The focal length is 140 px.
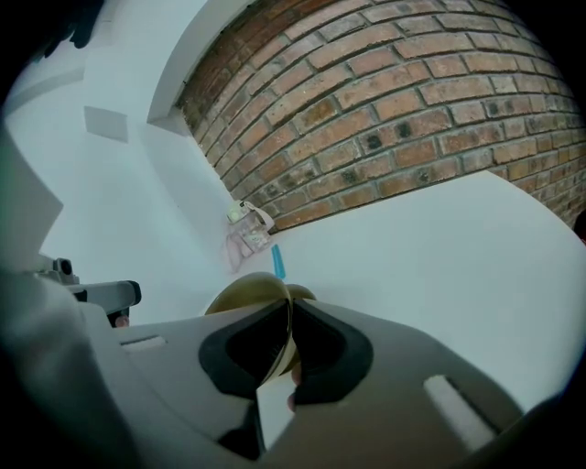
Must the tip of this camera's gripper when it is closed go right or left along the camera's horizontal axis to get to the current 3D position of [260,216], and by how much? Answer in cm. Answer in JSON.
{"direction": "left", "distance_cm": 10.1}

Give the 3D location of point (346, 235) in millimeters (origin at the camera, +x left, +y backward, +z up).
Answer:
(-121, -296, -7)

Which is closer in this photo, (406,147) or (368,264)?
(368,264)

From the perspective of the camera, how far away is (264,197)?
472mm

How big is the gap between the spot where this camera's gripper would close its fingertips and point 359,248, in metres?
0.19

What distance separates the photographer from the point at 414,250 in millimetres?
169

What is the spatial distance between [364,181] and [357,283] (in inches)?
10.39

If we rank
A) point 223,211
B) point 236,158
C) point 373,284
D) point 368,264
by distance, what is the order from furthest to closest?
point 223,211
point 236,158
point 368,264
point 373,284

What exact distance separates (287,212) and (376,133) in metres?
0.34

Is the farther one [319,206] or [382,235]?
[319,206]

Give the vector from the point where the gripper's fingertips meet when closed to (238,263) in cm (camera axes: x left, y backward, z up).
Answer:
(18.4, -35.5, -5.6)

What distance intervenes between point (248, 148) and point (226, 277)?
1.426ft

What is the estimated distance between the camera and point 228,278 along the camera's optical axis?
0.43 meters

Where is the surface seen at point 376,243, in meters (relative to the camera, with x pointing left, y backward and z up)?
(-0.154, -0.229, -0.019)

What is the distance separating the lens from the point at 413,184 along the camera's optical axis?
272 millimetres

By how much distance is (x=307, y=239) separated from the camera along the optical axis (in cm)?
37.7

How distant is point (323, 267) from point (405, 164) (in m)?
0.31

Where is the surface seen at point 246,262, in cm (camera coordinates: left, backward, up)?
(15.9, -45.9, -10.4)

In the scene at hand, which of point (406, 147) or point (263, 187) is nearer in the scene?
point (406, 147)

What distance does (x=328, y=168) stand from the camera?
33.9 centimetres

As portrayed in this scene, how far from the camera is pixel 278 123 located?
31.3cm

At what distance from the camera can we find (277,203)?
0.47m

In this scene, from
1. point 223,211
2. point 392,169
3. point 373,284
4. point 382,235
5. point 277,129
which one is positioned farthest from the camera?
point 223,211

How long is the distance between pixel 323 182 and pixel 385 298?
1.034 ft

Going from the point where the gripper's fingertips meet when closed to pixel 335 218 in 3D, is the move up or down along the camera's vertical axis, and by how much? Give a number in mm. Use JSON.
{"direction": "up", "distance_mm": 94}

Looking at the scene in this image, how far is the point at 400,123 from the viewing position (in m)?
0.21

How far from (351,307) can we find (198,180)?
0.59 metres
